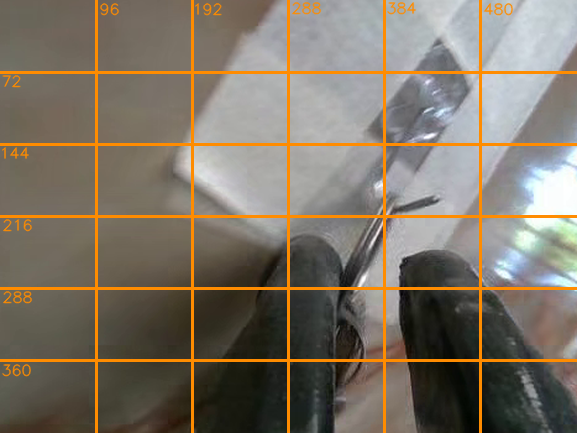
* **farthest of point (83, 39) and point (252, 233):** point (252, 233)
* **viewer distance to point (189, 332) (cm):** 10.3
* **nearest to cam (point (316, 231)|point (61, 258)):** point (61, 258)
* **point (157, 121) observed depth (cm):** 7.9
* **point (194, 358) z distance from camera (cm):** 10.7
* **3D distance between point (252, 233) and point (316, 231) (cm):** 1.8
